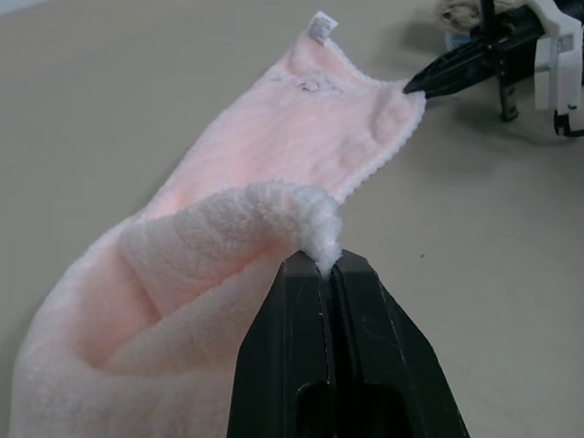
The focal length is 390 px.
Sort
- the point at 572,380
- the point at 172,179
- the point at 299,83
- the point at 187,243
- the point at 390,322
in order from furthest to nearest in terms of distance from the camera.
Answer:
the point at 299,83 → the point at 172,179 → the point at 572,380 → the point at 187,243 → the point at 390,322

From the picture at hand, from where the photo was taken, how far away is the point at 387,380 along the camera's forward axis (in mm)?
58

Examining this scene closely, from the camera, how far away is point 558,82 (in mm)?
277

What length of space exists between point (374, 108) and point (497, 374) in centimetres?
23.2

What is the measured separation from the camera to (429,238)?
0.829 feet

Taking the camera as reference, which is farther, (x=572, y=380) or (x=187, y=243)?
(x=572, y=380)

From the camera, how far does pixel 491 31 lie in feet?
1.05

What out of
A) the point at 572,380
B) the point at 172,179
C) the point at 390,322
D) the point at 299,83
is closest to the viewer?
the point at 390,322

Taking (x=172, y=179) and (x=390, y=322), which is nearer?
(x=390, y=322)

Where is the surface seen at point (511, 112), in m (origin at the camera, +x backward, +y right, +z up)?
(-0.335, 0.185, 0.090)

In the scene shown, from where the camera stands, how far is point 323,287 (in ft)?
0.26

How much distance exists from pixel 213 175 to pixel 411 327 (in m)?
0.21

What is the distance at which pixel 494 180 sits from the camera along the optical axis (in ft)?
0.95

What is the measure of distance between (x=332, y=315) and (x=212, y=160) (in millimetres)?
213

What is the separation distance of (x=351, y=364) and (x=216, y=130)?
261mm

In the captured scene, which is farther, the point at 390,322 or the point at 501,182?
the point at 501,182

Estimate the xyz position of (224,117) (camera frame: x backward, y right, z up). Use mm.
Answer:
(-313, -53, 80)

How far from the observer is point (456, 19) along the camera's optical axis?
1.321 ft

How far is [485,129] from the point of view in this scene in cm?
33.2

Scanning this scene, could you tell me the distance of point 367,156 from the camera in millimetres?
301

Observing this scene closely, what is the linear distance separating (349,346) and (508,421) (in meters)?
0.17

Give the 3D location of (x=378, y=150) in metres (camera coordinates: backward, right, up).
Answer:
(-0.305, 0.066, 0.053)
